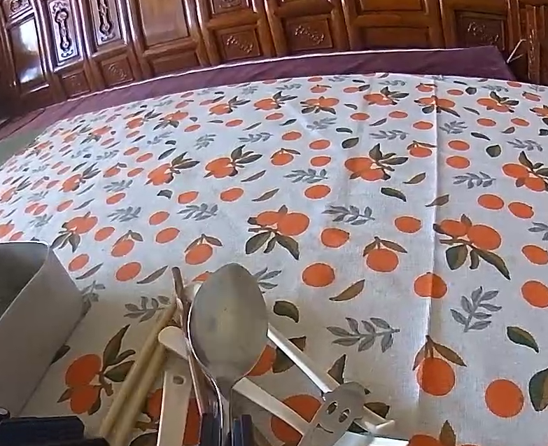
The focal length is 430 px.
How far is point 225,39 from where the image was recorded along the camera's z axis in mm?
1272

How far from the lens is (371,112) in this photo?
0.467m

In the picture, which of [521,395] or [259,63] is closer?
[521,395]

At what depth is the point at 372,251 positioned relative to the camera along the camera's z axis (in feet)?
0.915

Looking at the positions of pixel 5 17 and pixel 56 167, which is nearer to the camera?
pixel 56 167

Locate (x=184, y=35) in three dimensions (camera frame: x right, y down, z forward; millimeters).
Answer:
(-270, -631, 1308)

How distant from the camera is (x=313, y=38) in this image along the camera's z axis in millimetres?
1182

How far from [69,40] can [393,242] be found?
1.640 meters

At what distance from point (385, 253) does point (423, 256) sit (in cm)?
2.5

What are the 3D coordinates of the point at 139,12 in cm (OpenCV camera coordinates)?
(-42.8, -75.6, 132.3)

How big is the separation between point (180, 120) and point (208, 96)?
8.6 centimetres

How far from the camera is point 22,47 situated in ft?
5.088

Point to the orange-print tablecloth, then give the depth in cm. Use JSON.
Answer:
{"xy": [508, 243], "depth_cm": 26.2}

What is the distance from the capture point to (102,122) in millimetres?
675

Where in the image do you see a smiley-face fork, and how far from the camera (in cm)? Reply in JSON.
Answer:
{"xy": [328, 423], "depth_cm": 17.9}

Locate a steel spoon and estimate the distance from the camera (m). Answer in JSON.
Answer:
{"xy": [228, 323], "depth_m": 0.143}

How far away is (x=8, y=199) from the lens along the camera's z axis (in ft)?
1.716

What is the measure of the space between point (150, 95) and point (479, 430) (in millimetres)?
1188

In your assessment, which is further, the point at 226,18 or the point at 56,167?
the point at 226,18

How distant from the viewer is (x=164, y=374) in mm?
227
